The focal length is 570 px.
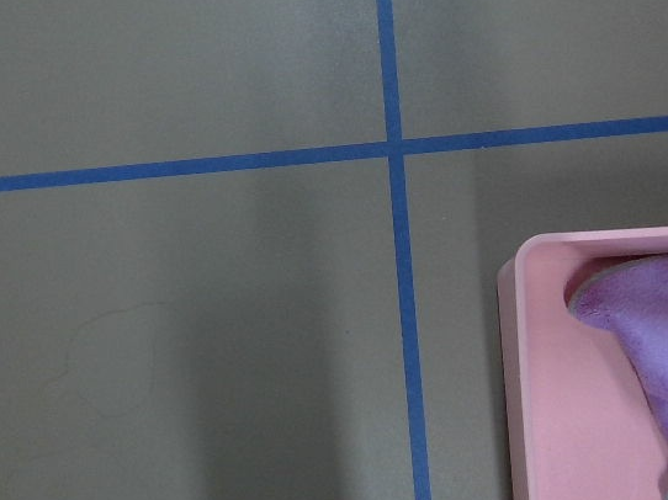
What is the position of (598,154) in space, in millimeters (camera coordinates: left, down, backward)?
(-170, -61, -360)

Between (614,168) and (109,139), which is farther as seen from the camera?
(109,139)

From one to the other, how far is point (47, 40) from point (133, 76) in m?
0.069

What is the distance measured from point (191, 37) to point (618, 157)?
294mm

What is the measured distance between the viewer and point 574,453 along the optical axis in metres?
0.350

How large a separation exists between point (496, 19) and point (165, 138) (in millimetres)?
234

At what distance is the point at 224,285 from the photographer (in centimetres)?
38.1

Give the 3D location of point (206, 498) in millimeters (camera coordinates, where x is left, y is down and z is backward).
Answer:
(83, 162, -374)

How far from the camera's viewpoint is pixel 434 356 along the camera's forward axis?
36.4 centimetres

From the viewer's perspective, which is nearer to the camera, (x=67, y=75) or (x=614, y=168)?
(x=614, y=168)

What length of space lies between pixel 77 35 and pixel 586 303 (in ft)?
1.249

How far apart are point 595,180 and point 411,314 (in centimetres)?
14.7

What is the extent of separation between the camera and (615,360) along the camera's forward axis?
351mm

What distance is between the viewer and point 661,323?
315 millimetres

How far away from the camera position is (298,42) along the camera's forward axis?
385mm

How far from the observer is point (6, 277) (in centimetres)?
39.7

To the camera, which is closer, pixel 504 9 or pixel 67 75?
pixel 504 9

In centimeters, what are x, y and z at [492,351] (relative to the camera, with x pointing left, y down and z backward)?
(-10.1, 6.5, -36.0)

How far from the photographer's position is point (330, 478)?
0.366 meters

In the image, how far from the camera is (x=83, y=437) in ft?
1.263

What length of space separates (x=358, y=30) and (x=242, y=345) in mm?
224
